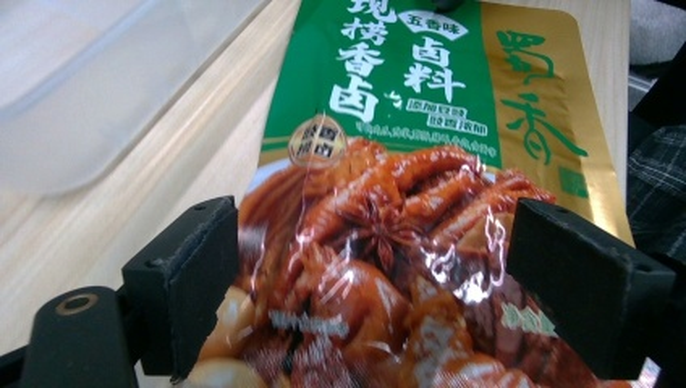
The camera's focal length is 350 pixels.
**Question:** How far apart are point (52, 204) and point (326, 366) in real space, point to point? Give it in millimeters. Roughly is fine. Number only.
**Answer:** 119

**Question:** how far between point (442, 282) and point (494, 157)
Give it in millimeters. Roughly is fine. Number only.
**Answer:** 60

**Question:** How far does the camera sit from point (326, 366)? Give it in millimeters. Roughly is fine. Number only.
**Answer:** 107

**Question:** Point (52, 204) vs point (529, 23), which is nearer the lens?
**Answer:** point (52, 204)

